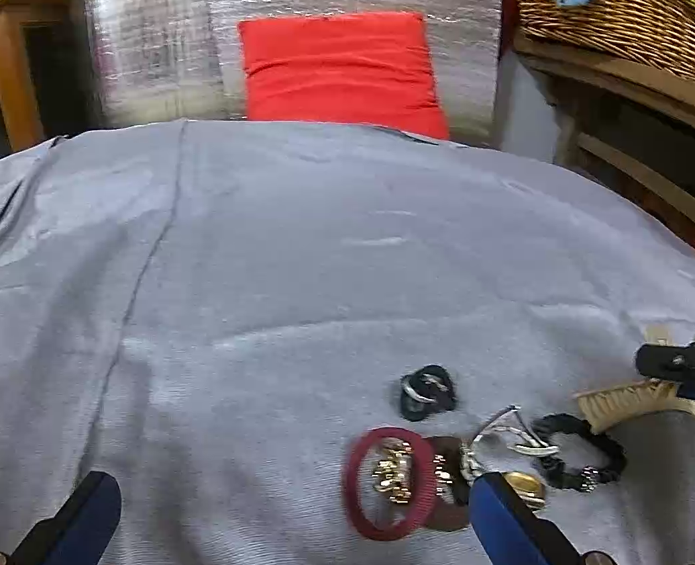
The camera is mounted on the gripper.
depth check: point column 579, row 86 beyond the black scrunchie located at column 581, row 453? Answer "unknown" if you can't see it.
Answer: yes
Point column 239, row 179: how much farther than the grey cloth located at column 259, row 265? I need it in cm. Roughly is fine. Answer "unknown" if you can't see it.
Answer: 19cm
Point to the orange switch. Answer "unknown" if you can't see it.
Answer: unknown
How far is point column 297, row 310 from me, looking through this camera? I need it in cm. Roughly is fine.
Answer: 29cm
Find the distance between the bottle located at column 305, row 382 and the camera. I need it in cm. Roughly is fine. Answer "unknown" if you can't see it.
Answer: unknown
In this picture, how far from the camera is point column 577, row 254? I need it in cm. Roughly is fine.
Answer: 39cm
